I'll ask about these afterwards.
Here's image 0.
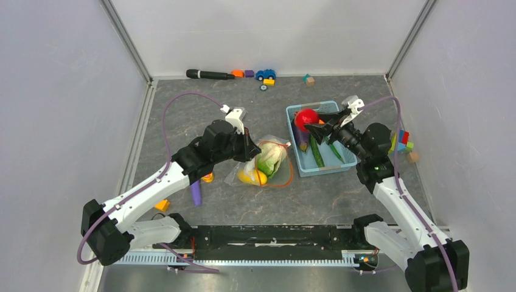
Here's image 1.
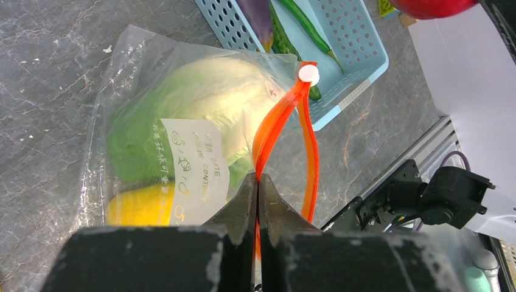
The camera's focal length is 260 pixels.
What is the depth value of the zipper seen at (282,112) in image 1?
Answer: 0.149 m
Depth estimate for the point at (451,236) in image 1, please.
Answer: 0.619 m
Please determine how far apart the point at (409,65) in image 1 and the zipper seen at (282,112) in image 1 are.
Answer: 0.564 m
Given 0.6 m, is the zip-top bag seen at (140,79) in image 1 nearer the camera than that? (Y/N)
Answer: Y
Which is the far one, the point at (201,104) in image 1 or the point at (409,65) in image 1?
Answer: the point at (409,65) in image 1
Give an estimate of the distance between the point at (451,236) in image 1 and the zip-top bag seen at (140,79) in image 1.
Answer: 0.731 m
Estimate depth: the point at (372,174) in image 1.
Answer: 0.497 m
